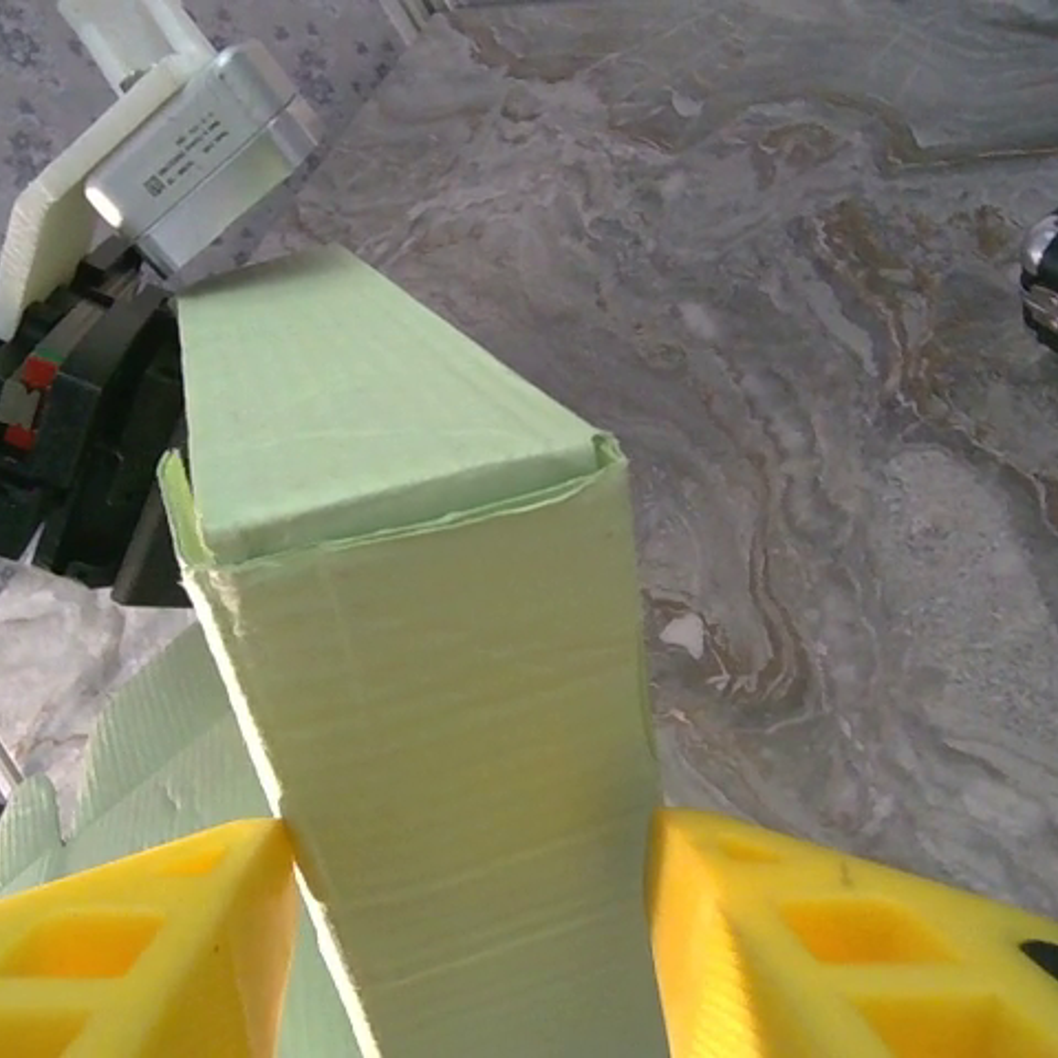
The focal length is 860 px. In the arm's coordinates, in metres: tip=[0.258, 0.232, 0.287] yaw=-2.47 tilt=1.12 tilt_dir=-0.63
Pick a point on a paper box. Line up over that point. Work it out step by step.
Paper box: pixel (439, 664)
Where the gripper would land: (471, 855)
Error right in the image ≈ 0.009 m (measured parallel to the ground, though from here the point appears left of the landing spot)
Error up in the image ≈ 0.012 m
Image right, in the arm's axes = (cos(yaw), sin(yaw)) = (cos(-2.47), sin(-2.47)) = (-0.783, -0.622)
Image up, in the arm's axes = (-sin(yaw), cos(yaw)) = (0.622, -0.783)
Move = error right · image right + error up · image up = 0.009 · (-0.783, -0.622) + 0.012 · (0.622, -0.783) = (0.000, -0.015) m
New position = tip + move = (0.258, 0.232) + (0.000, -0.015) = (0.258, 0.217) m
Distance to move = √(0.000² + (-0.015)²) = 0.015 m
Lined up already (within 0.02 m)? 0.015 < 0.02, so yes
